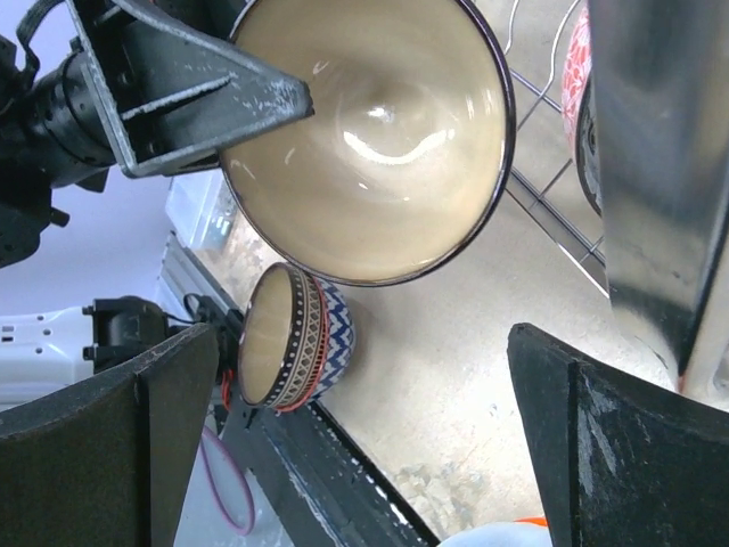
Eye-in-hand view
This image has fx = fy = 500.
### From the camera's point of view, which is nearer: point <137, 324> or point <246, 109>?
point <246, 109>

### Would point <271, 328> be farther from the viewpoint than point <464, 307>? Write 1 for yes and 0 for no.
1

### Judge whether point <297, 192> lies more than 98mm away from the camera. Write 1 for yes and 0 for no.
1

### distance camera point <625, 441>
about 82mm

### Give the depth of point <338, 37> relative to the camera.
about 213mm

